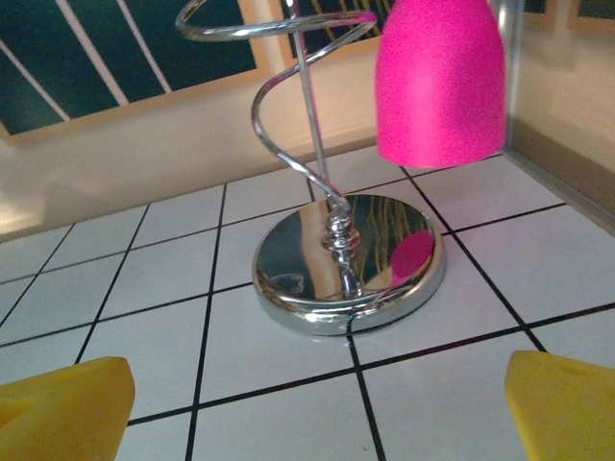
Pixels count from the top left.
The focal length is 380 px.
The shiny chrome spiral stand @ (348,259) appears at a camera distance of 0.28 meters.
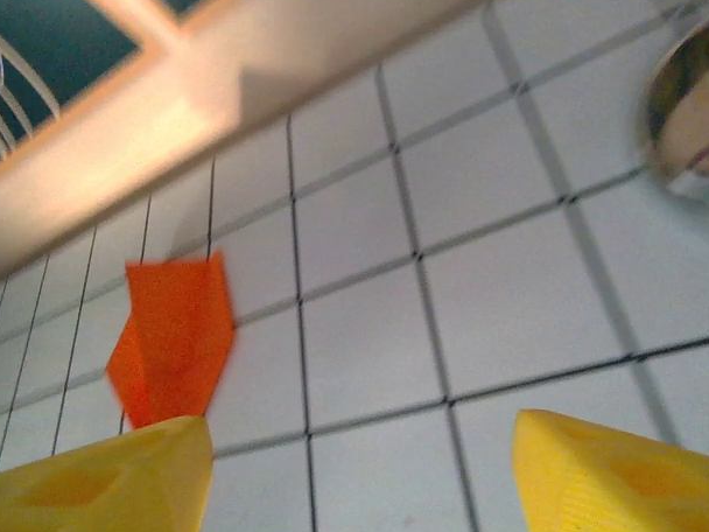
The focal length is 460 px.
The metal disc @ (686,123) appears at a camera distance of 0.25 meters.
